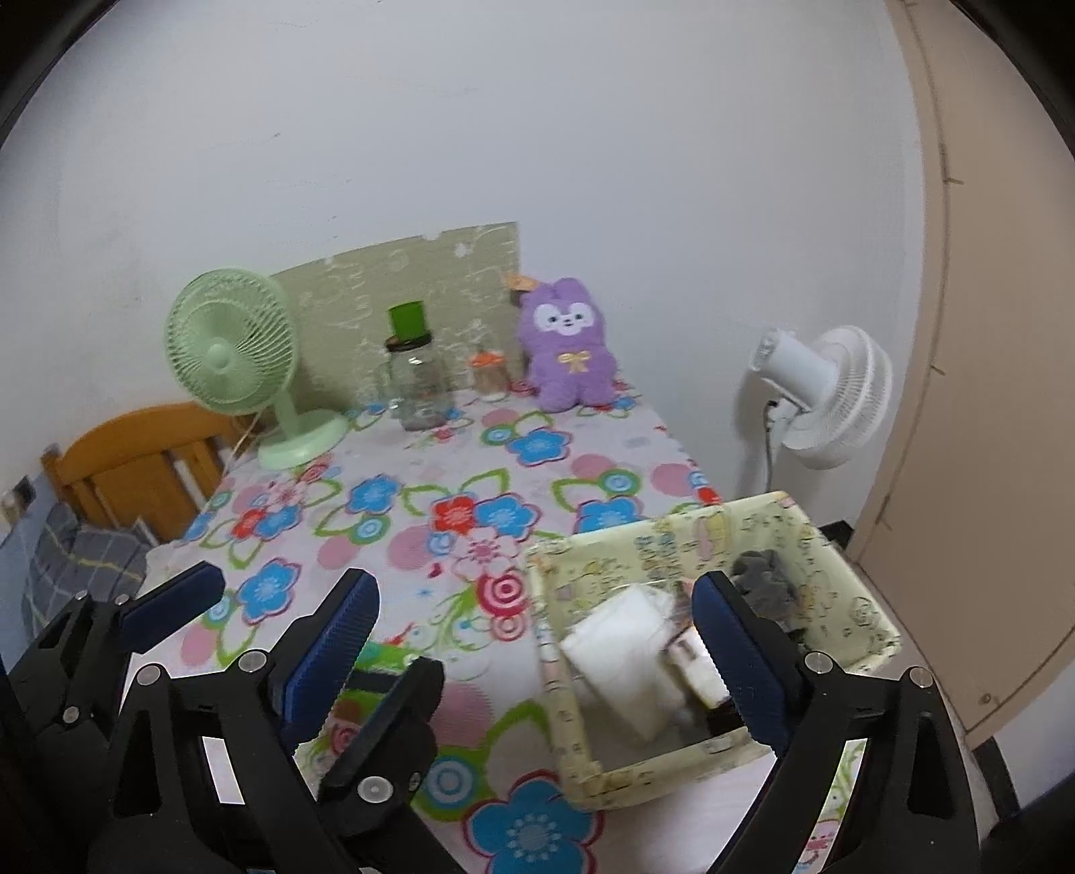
For the grey sock at 763,582 versus the yellow cartoon-print fabric bin at 854,592, the deeper object is the grey sock.
For the purple plush bunny at 568,343 versus the white soft pack at 625,653, the deeper object is the purple plush bunny.
In reality, the purple plush bunny at 568,343 is 13.4 cm wide.
From the grey sock at 763,582 to the purple plush bunny at 568,343 it is 45.3 cm.
